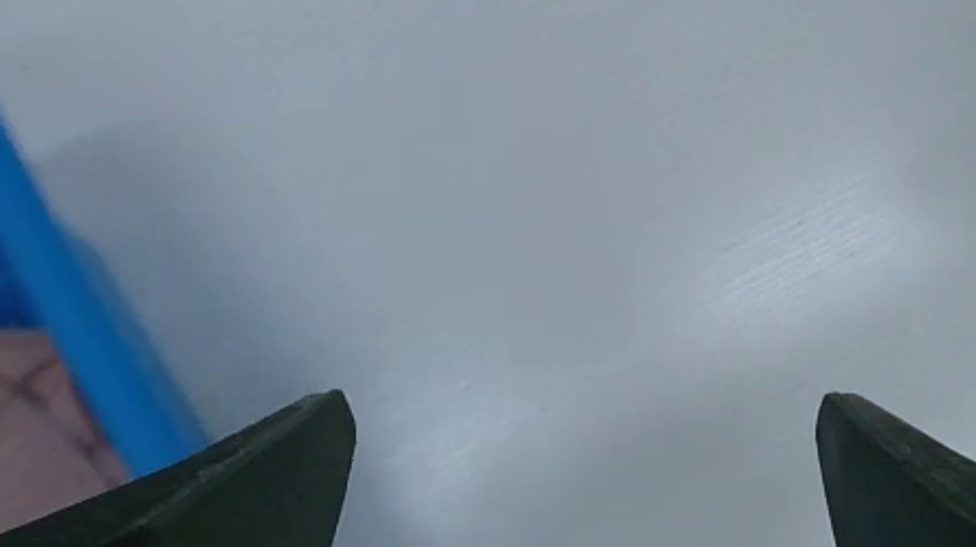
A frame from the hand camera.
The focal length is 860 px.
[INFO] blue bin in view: yes
